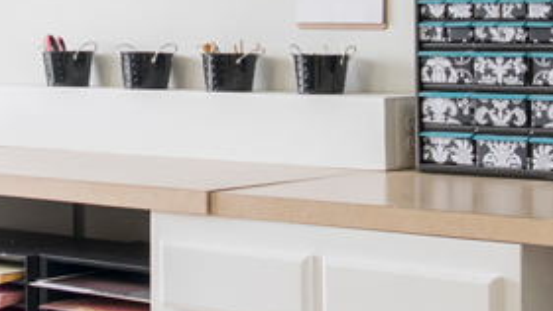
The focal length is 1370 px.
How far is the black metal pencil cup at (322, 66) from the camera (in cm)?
303.9
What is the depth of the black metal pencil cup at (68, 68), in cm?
346.7
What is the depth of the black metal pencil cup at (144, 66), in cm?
331.8
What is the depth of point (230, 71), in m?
3.197
